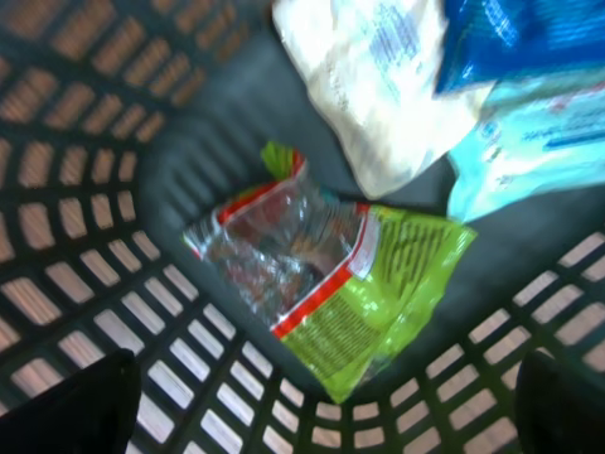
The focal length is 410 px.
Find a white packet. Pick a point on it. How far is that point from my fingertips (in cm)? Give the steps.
Where the fingertips would meet: at (317, 373), depth ~ 9.5 cm
White packet: at (361, 43), depth ~ 21.7 cm
Ahead = object depth - fingertip depth = 21.7 - 9.5 = 12.2 cm
Right of the fingertips ~ 2.2 cm
Down from the fingertips ~ -13.2 cm
Distance = sqrt(ahead**2 + right**2 + down**2) = sqrt(12.2**2 + 2.2**2 + (-13.2)**2) = 18.1 cm
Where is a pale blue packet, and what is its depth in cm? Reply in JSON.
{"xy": [567, 134], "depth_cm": 22.8}
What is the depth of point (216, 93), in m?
0.26
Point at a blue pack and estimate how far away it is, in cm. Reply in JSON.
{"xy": [514, 38], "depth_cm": 18.7}
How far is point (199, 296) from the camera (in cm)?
26.5
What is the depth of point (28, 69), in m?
0.15
